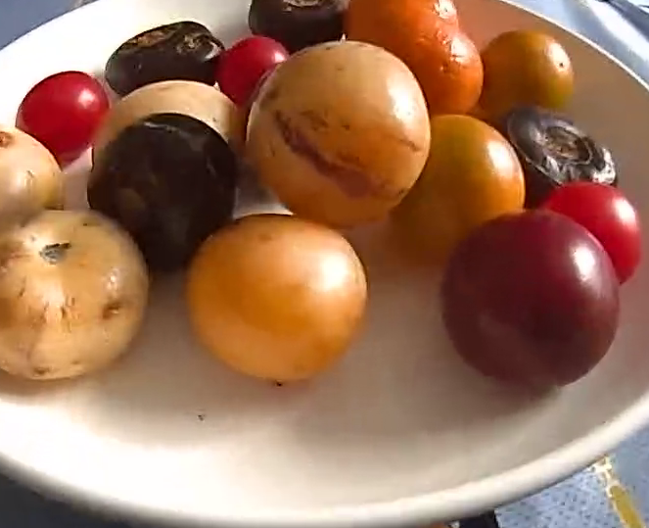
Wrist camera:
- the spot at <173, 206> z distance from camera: 13.6 cm
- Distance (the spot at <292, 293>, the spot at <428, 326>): 4.1 cm
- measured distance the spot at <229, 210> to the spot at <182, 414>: 4.9 cm
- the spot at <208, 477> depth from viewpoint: 10.9 cm
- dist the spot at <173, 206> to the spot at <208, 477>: 6.2 cm
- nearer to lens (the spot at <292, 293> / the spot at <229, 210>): the spot at <292, 293>
